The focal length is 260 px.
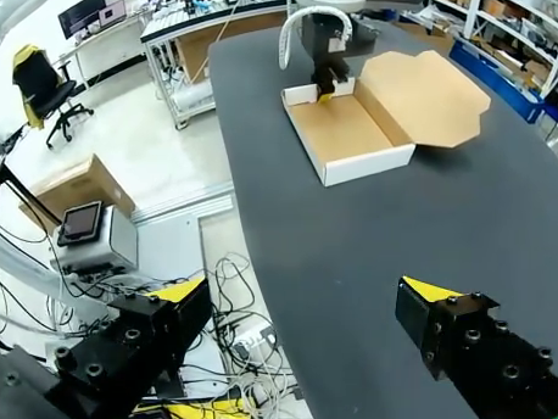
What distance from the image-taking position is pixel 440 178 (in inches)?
12.95

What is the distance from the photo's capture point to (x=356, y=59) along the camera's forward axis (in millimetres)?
551

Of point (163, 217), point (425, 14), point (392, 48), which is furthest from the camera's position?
point (425, 14)

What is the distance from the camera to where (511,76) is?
1388 mm

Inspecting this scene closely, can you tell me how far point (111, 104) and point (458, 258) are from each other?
9.943 ft

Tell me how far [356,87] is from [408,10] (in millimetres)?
2387

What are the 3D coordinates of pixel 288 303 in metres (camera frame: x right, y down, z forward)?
(0.008, 0.102, 0.265)

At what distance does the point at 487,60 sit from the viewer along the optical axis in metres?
1.585

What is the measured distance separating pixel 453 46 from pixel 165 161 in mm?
2838

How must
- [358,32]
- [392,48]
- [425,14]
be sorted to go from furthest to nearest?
[425,14] > [392,48] > [358,32]

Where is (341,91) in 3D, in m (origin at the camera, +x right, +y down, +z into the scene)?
(0.118, -0.227, 0.449)

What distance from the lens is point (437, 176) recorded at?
13.05 inches

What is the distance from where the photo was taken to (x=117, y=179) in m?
1.495

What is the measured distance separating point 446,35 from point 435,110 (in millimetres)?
2211

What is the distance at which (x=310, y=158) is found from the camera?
37.1 cm

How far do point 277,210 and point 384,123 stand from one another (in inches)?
9.01

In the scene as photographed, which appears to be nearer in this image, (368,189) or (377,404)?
(377,404)

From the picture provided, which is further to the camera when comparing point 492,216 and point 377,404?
point 492,216

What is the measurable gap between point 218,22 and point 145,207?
1119mm

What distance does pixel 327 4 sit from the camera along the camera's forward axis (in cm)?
23.4

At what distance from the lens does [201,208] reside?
123.9 cm

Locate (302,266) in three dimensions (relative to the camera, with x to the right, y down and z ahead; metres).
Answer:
(0.026, 0.064, 0.286)
